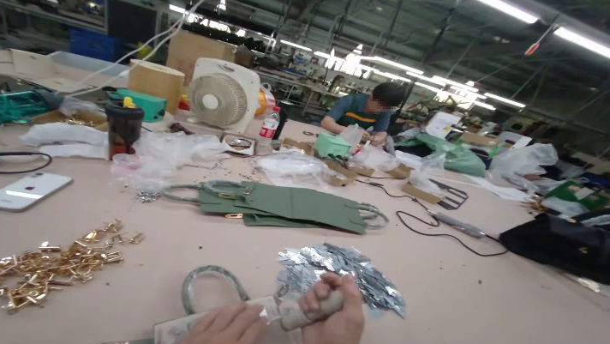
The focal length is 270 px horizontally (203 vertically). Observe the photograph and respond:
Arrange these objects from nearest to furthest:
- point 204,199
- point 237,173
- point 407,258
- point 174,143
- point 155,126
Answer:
point 204,199 < point 407,258 < point 174,143 < point 237,173 < point 155,126

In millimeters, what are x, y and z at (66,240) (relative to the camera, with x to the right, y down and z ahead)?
(-409, 157, 424)

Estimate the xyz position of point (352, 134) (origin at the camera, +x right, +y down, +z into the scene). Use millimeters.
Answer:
(217, -230, 1274)

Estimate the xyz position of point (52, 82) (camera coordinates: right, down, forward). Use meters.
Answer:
(-1.068, -0.505, 1.073)

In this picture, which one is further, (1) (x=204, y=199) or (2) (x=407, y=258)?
(2) (x=407, y=258)

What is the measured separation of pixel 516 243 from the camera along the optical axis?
1048 millimetres

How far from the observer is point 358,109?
2083 mm

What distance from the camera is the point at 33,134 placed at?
2.083 feet

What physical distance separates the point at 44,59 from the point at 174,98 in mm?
651

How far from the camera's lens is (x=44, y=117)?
0.798 metres

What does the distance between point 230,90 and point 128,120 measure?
500mm

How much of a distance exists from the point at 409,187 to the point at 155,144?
102.4 centimetres

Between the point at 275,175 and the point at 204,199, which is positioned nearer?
the point at 204,199

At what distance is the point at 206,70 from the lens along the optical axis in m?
1.073

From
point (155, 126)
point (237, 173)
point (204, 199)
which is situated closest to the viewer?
point (204, 199)

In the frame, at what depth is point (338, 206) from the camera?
0.809 m

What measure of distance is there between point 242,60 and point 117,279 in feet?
16.301

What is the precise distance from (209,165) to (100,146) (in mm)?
300

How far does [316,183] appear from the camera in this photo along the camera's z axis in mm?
939

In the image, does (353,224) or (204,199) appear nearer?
(204,199)

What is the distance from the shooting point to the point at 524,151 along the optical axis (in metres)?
2.249

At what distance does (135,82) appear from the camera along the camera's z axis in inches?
42.10

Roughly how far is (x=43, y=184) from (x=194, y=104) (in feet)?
2.483
